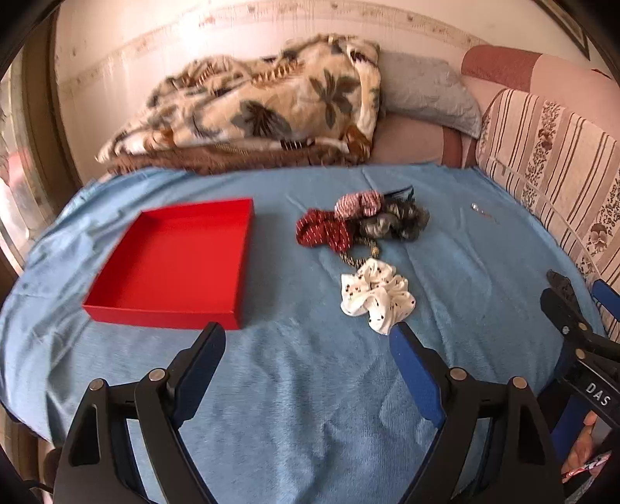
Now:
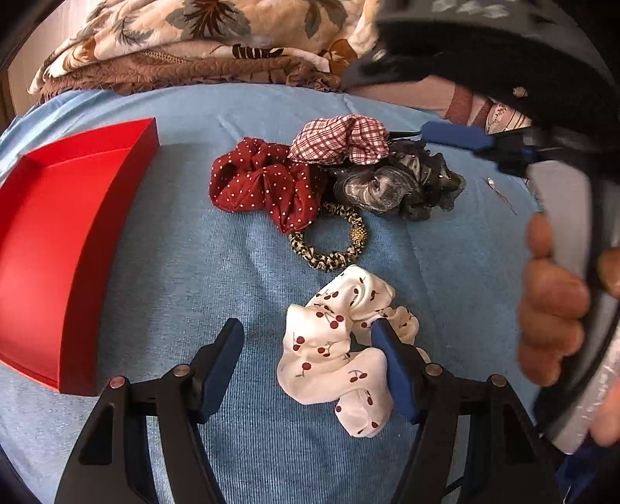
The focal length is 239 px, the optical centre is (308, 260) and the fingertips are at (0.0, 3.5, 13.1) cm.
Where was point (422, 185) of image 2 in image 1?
[401, 219]
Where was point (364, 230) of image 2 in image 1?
[378, 248]
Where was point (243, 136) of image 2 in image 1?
[306, 207]
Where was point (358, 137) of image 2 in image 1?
[365, 203]
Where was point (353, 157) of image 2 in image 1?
[365, 213]
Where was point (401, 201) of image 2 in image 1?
[390, 229]
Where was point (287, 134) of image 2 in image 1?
[330, 203]
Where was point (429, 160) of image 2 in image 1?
[403, 205]
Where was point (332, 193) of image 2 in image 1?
[359, 232]
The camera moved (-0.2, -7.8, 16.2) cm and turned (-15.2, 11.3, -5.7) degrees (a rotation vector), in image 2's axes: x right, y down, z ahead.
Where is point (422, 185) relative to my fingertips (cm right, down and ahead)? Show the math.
Same point in image 1: (401, 219)
Lens distortion: large, but it has little effect on this depth
Corrected for the turn = (401, 219) rotated by (15.2, -11.3, 5.7) degrees = (362, 161)
Disparity in x = 362 - 422 = -60 px
Pixels from centre = 362 - 308 = 54 px
Depth = (focal length · move right - pixels from centre · move ahead) / disparity = (239 · (-0.2) - 54 · 16.2) / (-60) = (-47.8 - 874.8) / (-60) = -922.6 / (-60) = 15.4 cm
Right of the camera ≈ 8.3 cm
Down from the camera ≈ -5.5 cm
Offset = (right, down, depth) - fingertips = (8.3, -5.5, 15.4) - (0.0, 3.5, 13.1) = (8.3, -9.0, 2.3) cm
Would the fingertips close on that exact spot? no
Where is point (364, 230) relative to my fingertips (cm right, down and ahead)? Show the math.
Same point in image 1: (378, 248)
Lens distortion: too large to triangulate
Depth by eye ≈ 17.8 cm
Right of the camera = (x - centre x) · depth / focal length = (364 - 308) · 17.8 / 239 = 4.2 cm
Down from the camera = (y - centre y) · depth / focal length = (230 - 260) · 17.8 / 239 = -2.2 cm
Offset = (right, down, depth) - fingertips = (4.2, -2.2, 17.8) - (0.0, 3.5, 13.1) = (4.2, -5.7, 4.7) cm
Would the fingertips close on that exact spot? no
